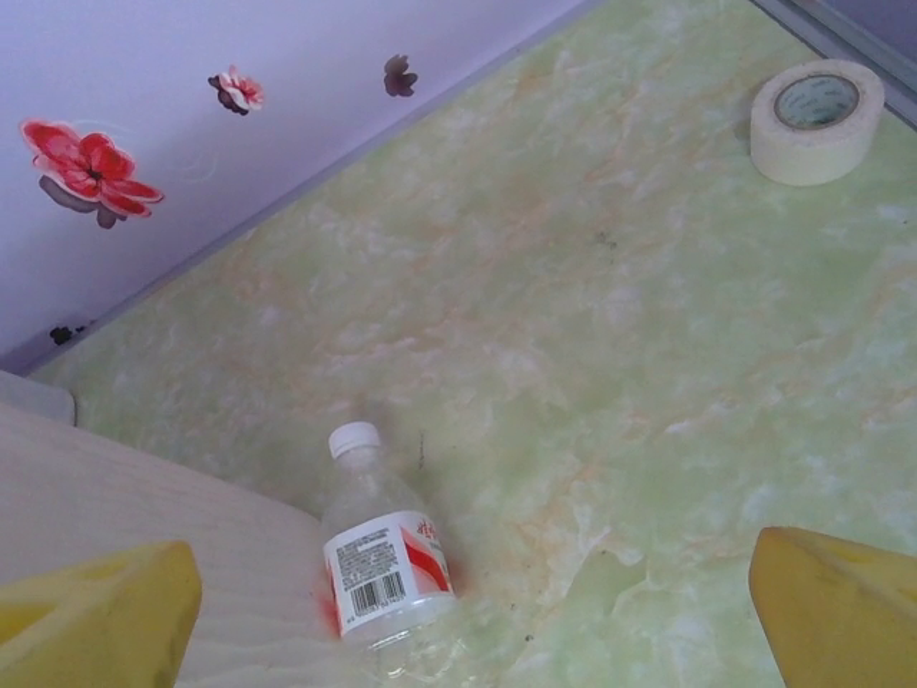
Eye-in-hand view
**Question:** When packing items in order from the camera's right side to its left side, would the gripper be packed after the white tape roll?
**Answer:** yes

**Question:** Turning the photo 90 degrees so its right edge becomes the bottom, would the white-capped bottle at (383, 552) be below or above the gripper?
**Answer:** above

**Question:** To drag the white tape roll away from the white-capped bottle at (383, 552), should I pull it leftward in the picture?
**Answer:** no

**Question:** Calling sorted(objects, key=lambda o: o.y) on pixel coordinates with y pointing down, which is first, the white-capped bottle at (383, 552) or the white tape roll?
**Answer:** the white tape roll

**Question:** Scanning the photo from top to bottom, which of the white tape roll or the white cap at (351, 436) would you reach last?
**Answer:** the white cap

**Question:** Scanning the photo from top to bottom, do you reach the white cap at (351, 436) after the white-capped bottle at (383, 552)?
**Answer:** no

